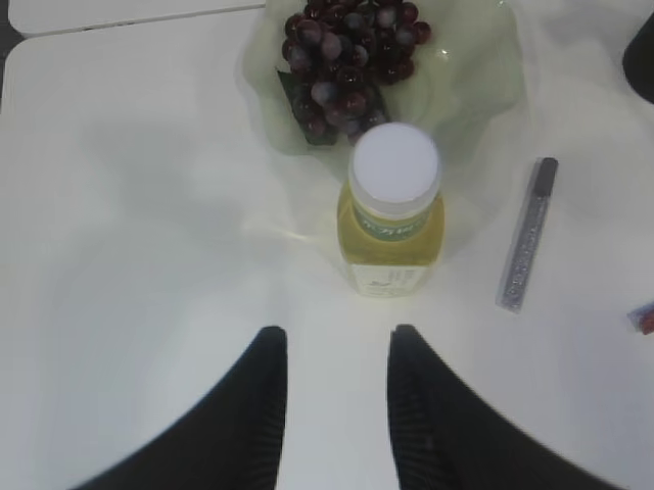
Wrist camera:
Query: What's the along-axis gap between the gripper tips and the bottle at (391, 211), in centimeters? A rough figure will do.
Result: About 11 centimeters, forward only.
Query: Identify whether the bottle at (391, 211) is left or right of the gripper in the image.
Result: Right for the bottle at (391, 211).
